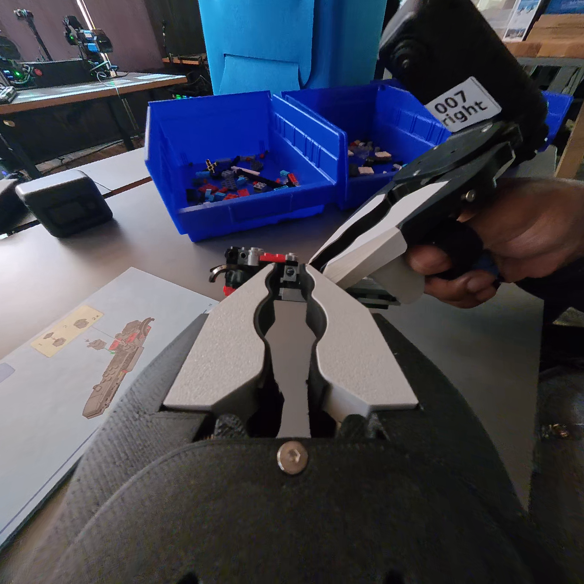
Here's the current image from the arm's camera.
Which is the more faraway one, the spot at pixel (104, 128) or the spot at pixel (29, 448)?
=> spot at pixel (104, 128)
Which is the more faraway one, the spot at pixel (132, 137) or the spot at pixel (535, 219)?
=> spot at pixel (132, 137)
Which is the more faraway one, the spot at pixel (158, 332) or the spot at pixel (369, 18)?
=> spot at pixel (369, 18)
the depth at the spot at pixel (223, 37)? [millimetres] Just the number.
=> 501
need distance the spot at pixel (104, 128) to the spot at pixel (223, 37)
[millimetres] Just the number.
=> 3534
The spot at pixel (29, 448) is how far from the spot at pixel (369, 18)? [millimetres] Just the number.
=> 819
